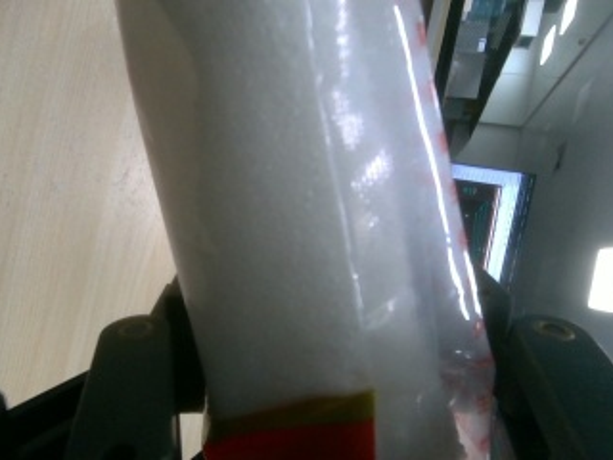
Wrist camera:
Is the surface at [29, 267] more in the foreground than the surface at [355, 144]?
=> no
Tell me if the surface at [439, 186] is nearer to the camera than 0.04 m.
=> no
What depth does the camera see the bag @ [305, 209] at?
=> 0.067 m
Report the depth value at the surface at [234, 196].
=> 0.067 m
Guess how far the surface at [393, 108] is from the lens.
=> 0.073 m
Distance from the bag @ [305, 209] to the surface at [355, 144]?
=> 0.014 m
